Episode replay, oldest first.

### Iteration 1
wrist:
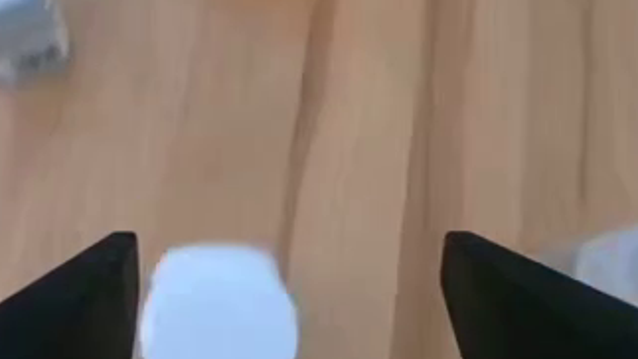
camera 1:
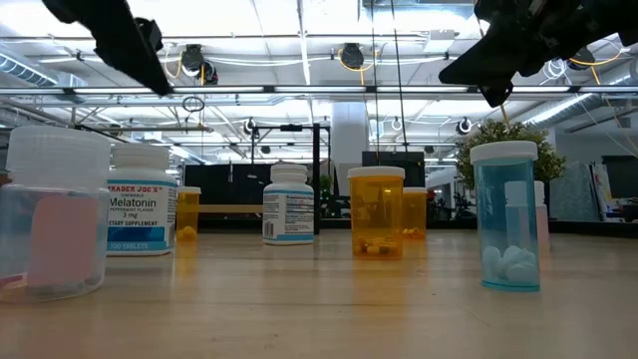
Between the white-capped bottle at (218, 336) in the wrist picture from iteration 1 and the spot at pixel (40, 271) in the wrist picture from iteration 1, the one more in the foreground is the white-capped bottle at (218, 336) in the wrist picture from iteration 1.
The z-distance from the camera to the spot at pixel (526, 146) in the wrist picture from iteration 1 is 27.6 cm.

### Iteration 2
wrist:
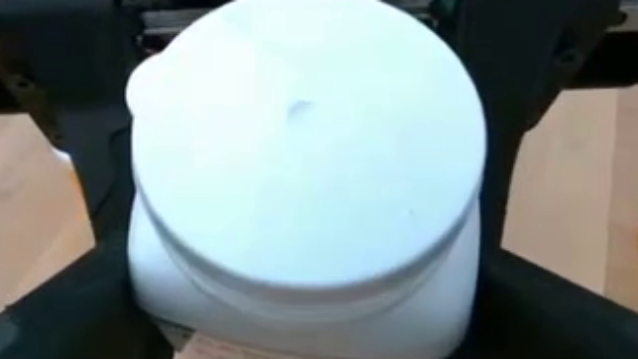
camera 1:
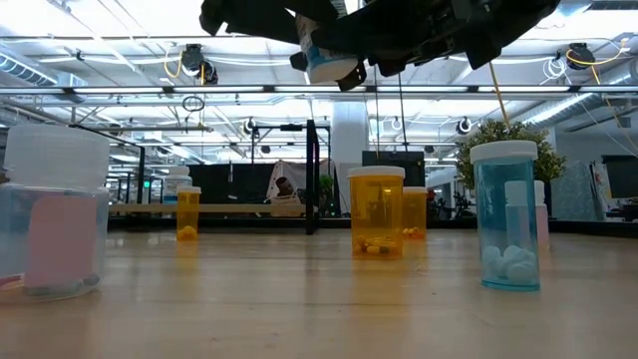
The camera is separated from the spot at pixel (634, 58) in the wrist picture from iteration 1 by 29.5 cm.
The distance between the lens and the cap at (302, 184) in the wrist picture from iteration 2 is 6.9 cm.
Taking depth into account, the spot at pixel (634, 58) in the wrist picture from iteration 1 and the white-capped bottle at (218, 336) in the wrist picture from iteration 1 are 23.1 cm apart.
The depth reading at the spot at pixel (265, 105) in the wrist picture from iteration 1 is 26.1 cm.
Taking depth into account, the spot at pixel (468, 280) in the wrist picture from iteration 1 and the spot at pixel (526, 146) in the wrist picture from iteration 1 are 19.0 cm apart.
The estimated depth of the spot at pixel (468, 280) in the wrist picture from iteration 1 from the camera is 9.9 cm.
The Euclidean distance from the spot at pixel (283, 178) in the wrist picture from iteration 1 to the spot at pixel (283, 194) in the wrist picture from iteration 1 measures 0.6 cm.
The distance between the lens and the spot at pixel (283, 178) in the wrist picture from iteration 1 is 25.5 cm.
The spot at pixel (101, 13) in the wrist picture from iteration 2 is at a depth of 11.3 cm.
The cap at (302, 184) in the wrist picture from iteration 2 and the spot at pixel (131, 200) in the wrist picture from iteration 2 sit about 5.7 cm from each other.
